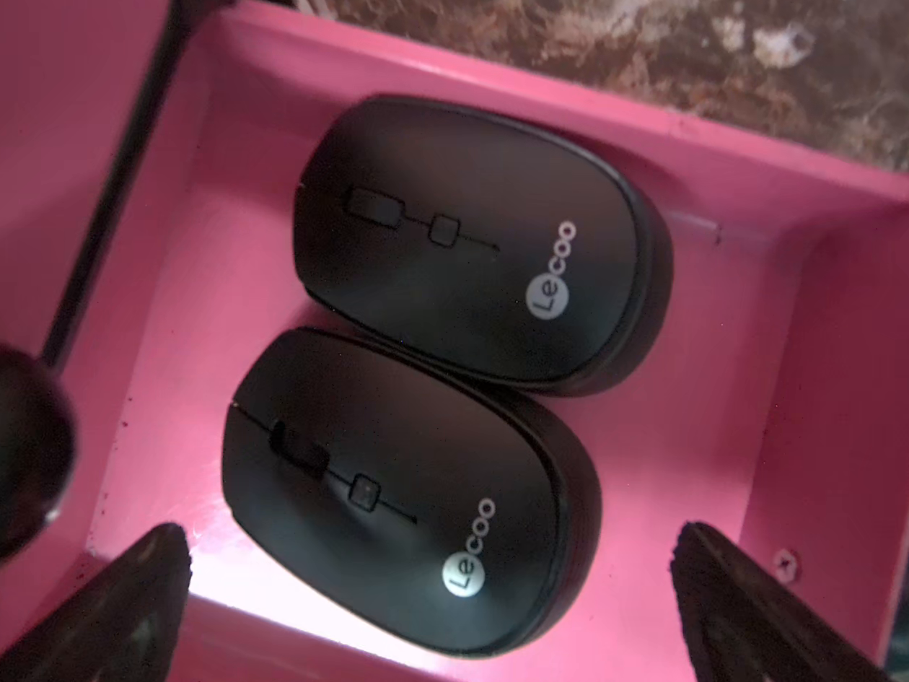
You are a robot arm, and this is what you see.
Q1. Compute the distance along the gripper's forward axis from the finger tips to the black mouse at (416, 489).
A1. About 1.3cm, forward only.

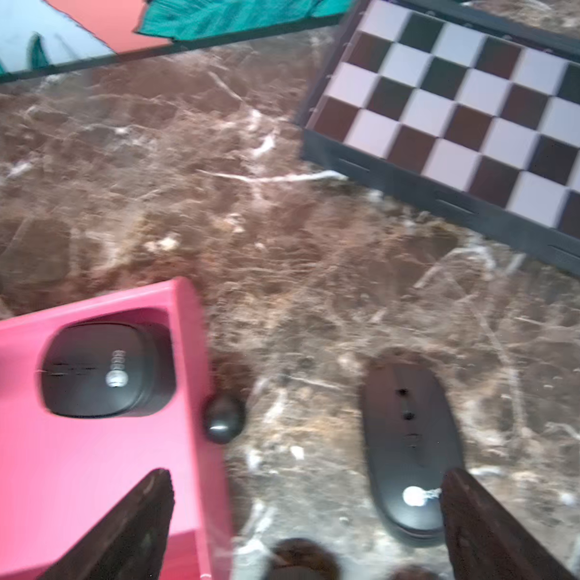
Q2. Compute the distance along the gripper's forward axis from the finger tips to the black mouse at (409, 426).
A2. About 8.0cm, forward only.

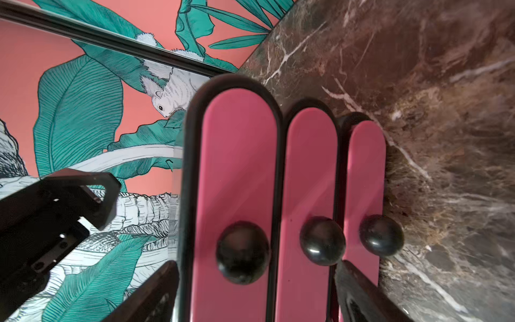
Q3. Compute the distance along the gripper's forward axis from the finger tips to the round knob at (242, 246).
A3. About 0.6cm, forward only.

